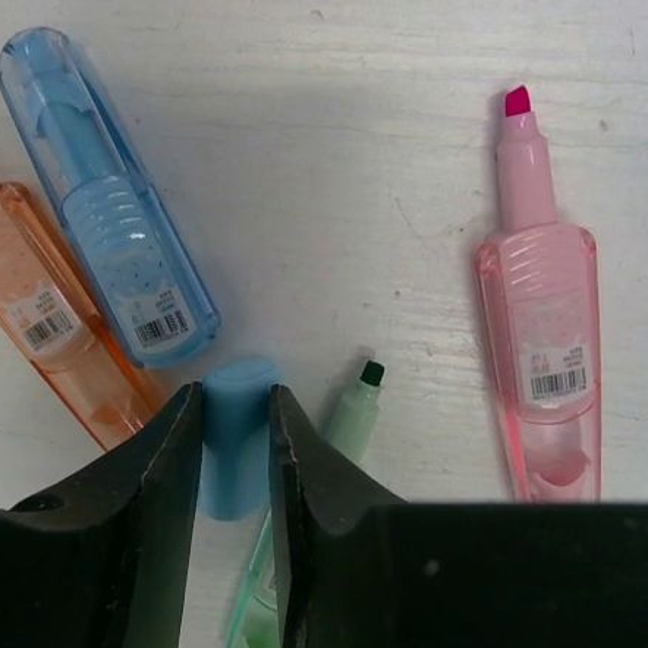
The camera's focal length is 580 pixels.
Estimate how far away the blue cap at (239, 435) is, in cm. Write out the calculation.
Real size ≈ 4.5 cm
Opposite edges: (236, 521), (242, 357)
Apparent size = √((242 − 236)² + (521 − 357)²) = 164 px
Distance = focal length × real size ÷ apparent size = 580 × 4.5 ÷ 164 = 15.9 cm
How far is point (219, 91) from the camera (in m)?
0.138
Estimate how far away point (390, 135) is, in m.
0.138
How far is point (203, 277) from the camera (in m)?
0.153
